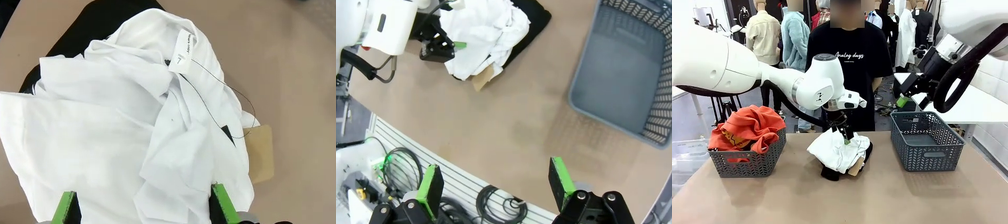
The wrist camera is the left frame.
* **the white label seen at 180,57 width (real):** 13 millimetres.
* **nearest to cam (the tan card tag seen at 260,152|the white label seen at 180,57):** The white label.
